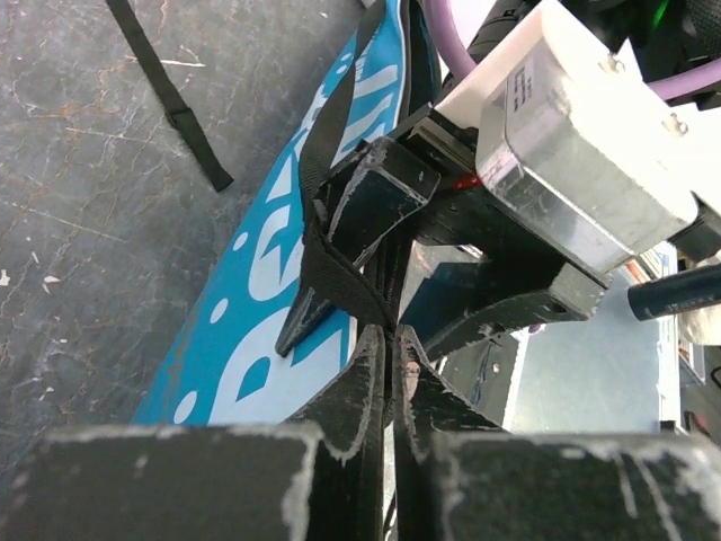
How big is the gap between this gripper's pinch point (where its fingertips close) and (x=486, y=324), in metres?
0.052

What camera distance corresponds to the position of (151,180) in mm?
400

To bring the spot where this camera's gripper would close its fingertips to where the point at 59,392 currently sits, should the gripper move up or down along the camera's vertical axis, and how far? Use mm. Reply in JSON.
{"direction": "down", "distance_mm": 59}

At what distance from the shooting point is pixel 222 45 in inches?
19.01

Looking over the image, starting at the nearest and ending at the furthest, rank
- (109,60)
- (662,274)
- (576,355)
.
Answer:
(109,60) → (576,355) → (662,274)

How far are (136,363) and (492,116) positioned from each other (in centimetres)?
31.8

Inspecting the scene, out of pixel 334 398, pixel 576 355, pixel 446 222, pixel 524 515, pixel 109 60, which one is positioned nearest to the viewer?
pixel 524 515

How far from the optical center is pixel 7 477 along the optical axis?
296mm

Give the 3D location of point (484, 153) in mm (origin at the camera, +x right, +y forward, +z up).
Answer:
(30, 115, 28)

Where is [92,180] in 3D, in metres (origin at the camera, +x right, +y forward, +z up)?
(-0.196, 0.373, 0.066)

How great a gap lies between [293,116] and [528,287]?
0.408m

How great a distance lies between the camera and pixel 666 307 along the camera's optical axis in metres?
0.824

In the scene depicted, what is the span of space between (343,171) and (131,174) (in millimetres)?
270

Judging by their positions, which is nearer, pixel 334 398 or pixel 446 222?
pixel 334 398

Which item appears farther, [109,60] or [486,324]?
[109,60]

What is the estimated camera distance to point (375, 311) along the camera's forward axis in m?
0.165

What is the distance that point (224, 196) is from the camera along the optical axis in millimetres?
435

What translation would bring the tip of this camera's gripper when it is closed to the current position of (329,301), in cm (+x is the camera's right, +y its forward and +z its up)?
(-2.1, 4.5, 0.7)

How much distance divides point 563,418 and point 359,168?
0.612 meters

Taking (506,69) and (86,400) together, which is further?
(86,400)

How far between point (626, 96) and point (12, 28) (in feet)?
1.425

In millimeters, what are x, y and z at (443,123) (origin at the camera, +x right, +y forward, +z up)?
(26, 148, 45)

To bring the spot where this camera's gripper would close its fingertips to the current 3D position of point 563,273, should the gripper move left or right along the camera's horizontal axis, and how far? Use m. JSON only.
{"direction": "right", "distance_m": 0.056}

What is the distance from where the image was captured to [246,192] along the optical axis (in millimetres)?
449

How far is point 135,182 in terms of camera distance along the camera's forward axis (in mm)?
392

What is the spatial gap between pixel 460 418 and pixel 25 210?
0.363 m

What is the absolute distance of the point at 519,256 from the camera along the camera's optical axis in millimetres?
173
